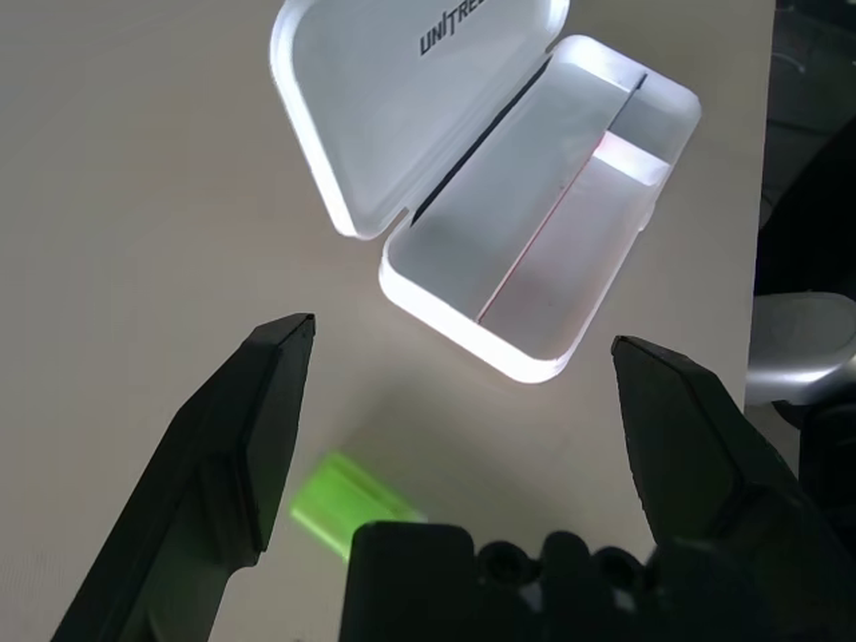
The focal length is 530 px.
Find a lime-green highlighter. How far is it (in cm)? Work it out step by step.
Position in the image: (340, 498)
Edge pixels: (328, 545), (379, 483)
Apparent size = sqrt((379 - 328)**2 + (545 - 483)**2) = 80 px
Real size ~ 2.4 cm
Distance = focal length * real size / apparent size = 530 * 2.4 / 80 = 15.9 cm
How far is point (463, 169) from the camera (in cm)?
25.1
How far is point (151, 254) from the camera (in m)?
0.212
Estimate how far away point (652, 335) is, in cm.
22.6
